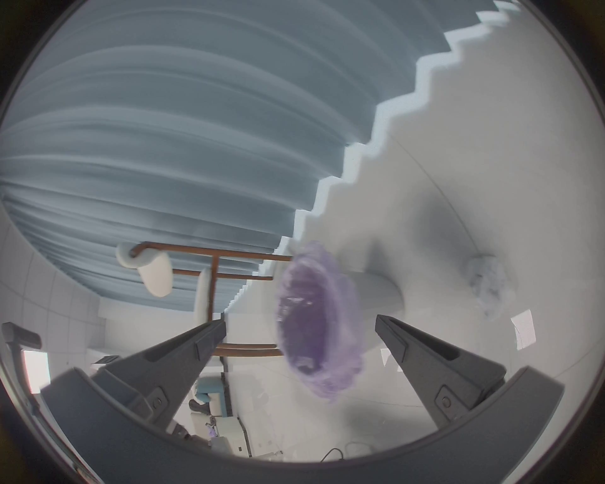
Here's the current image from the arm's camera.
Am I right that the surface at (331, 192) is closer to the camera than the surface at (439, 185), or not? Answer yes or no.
No

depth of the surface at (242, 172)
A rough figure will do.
0.53 m

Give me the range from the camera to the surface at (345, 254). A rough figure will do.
0.52 m

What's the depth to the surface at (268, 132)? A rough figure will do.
0.40 m

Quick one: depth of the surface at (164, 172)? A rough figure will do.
0.42 m

